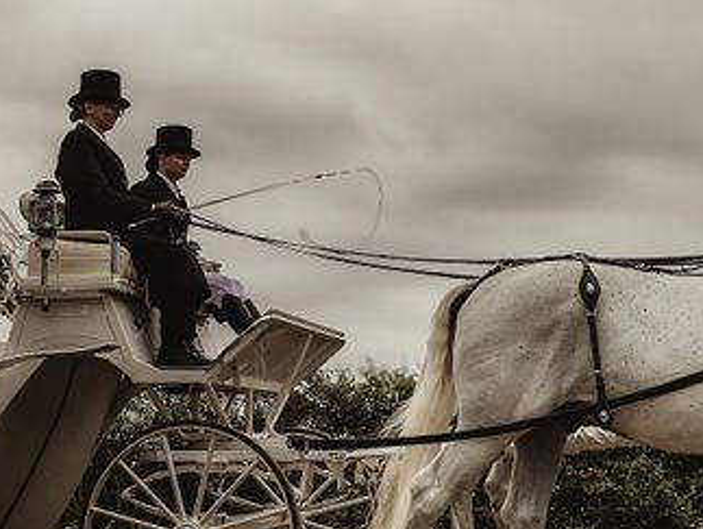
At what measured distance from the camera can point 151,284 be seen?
724 centimetres

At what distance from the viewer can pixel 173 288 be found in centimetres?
719

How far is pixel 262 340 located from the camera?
22.7 feet

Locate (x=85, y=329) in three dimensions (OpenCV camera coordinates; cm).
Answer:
(-126, 31, 694)

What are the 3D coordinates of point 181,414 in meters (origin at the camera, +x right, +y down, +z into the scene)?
(-1.00, 0.88, 8.59)

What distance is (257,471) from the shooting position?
7163 millimetres

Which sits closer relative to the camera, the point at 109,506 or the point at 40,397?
the point at 40,397

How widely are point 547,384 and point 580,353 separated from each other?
21 centimetres

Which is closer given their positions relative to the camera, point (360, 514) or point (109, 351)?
point (109, 351)

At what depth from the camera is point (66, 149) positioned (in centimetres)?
742

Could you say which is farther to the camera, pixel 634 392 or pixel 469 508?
pixel 469 508

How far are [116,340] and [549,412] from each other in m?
2.06

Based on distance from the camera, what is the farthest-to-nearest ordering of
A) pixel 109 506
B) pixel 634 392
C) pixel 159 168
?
pixel 109 506 → pixel 159 168 → pixel 634 392

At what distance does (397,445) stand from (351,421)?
4.24 metres

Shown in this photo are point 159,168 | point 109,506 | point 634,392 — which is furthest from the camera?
point 109,506

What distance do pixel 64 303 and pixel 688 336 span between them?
9.68 ft

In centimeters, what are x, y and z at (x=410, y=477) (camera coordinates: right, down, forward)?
(29, 104, 712)

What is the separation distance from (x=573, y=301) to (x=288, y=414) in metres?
4.79

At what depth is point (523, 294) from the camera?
6863mm

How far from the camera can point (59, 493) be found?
772cm

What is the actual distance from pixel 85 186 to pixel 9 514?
174cm

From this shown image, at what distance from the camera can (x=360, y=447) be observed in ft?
24.0

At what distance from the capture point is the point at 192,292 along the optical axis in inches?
284
